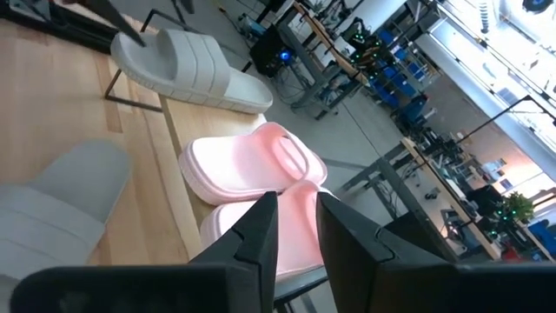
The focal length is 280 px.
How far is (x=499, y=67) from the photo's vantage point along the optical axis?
4.310 metres

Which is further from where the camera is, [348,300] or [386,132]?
[386,132]

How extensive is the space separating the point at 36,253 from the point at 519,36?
5.770m

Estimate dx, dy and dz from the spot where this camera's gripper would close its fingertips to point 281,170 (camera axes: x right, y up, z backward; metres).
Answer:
(-0.005, -0.004, -0.269)

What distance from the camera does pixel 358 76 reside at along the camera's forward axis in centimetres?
340.3

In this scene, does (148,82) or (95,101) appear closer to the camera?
(148,82)

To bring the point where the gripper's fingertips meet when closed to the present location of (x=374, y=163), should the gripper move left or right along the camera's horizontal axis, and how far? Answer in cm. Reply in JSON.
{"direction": "right", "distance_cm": 99.6}

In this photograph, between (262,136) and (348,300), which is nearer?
(348,300)

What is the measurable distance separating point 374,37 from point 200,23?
81.44 inches

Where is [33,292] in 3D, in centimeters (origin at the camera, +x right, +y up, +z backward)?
(-3.0, -1.7, -3.5)

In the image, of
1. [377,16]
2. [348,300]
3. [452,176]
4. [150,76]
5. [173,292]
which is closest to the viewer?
[173,292]

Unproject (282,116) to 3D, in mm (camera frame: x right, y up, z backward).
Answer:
(65, 404, -3094)

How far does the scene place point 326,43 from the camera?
10.390 feet

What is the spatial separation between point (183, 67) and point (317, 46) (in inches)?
140.91

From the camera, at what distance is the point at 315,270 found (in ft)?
1.063

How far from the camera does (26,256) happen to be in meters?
0.242

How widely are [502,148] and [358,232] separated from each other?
5368 mm

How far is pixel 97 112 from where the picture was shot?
17.80 inches

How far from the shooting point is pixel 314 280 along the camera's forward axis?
1.061ft

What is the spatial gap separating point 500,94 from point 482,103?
256mm

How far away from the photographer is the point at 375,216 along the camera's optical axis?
299.7 centimetres

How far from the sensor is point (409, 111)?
5.078 meters

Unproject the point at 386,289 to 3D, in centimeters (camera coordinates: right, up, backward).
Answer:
(2.2, -2.7, -5.7)

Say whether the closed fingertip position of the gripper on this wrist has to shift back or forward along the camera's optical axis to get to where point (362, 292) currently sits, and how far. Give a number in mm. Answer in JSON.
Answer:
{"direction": "back", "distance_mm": 42}

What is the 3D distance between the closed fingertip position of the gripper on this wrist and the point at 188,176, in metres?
0.194

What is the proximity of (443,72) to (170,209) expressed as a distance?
544.6 centimetres

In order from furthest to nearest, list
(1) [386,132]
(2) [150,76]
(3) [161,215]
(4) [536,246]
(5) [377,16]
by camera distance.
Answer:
(1) [386,132]
(5) [377,16]
(4) [536,246]
(3) [161,215]
(2) [150,76]
